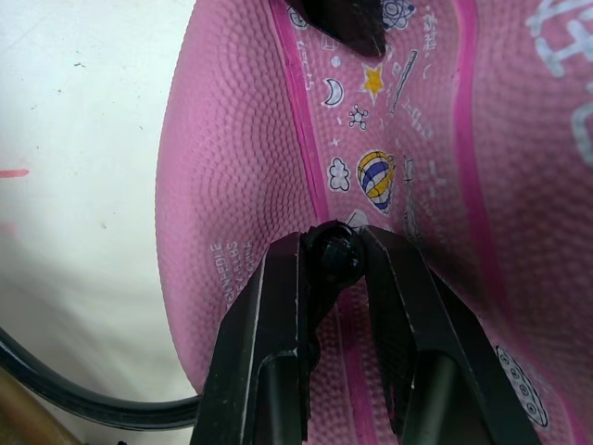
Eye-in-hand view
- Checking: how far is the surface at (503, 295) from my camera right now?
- 7 cm.
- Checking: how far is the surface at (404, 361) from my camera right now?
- 6 cm.
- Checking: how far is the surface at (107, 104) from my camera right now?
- 16 cm.
